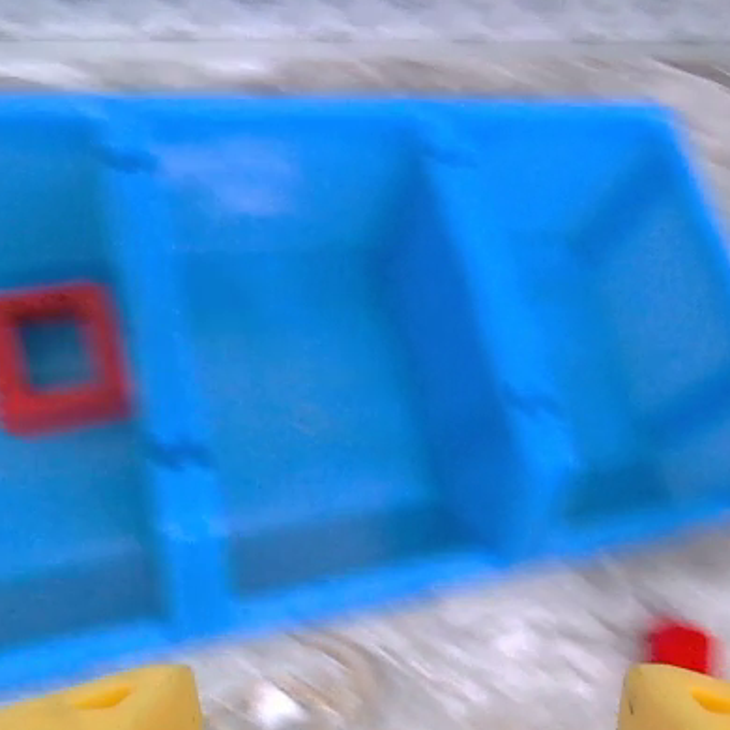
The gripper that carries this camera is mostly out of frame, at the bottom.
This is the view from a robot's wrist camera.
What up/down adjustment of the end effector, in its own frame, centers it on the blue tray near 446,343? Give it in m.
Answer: down: 0.051 m
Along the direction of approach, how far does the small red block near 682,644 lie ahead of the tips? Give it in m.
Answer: roughly 0.246 m
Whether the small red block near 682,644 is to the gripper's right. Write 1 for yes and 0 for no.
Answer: 1
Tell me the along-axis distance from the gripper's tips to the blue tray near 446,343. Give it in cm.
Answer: roughly 29.2 cm
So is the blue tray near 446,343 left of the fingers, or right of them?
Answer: right
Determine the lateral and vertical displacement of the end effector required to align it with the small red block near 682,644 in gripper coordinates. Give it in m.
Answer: right: 0.153 m, down: 0.210 m
